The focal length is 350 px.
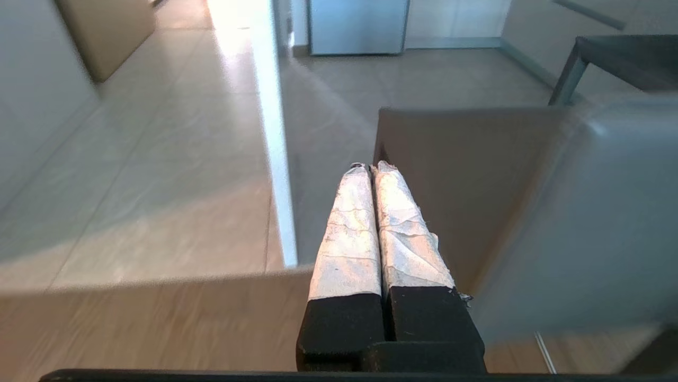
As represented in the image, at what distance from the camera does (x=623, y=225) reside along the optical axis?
228 mm

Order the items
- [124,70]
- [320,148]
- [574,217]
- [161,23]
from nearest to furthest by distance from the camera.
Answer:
[574,217]
[320,148]
[124,70]
[161,23]

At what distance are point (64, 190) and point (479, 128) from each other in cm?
145.6

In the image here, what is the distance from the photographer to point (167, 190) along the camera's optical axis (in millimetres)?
1296

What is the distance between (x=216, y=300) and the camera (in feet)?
3.166

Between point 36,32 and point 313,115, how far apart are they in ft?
3.889

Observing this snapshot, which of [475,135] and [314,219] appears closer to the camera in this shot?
[475,135]

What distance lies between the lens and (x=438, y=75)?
218.6 centimetres

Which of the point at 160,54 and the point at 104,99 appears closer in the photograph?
the point at 104,99

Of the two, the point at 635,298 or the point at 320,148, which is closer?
the point at 635,298

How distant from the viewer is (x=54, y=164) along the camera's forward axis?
1.386m

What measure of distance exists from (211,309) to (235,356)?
0.514 ft

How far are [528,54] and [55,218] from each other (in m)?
2.582

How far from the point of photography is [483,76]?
218.2 centimetres

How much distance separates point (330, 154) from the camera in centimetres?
150.5

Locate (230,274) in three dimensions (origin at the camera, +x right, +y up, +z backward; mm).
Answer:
(-335, -235, -1028)

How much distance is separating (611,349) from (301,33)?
2247 millimetres

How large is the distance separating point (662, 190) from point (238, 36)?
2.753m

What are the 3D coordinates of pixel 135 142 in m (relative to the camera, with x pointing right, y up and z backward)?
(-0.922, 0.235, -1.520)

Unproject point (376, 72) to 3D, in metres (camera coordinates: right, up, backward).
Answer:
(0.220, 0.778, -2.180)

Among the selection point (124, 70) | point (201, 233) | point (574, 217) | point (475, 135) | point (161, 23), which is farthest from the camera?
point (161, 23)

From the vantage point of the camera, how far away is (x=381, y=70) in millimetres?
2210

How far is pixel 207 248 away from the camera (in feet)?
3.598
